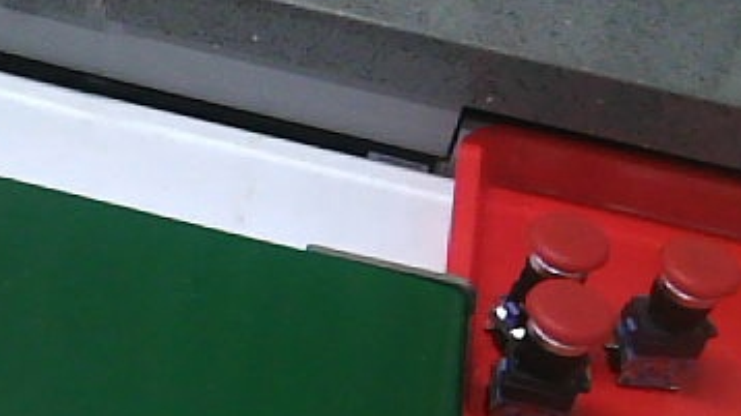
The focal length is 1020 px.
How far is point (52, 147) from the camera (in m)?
0.601
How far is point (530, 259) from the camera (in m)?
0.478
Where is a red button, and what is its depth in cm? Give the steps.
Pixel: (568, 243)
Opposite edges: (530, 224), (604, 261)
Apparent span = √((604 - 530)² + (261 - 224)²) = 83 px
Real span ≈ 3.7 cm
Distance = focal length · real span / apparent span = 1020 · 3.7 / 83 = 45.5 cm
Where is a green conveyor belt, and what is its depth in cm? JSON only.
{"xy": [160, 359], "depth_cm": 40.7}
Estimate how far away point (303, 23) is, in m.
0.569
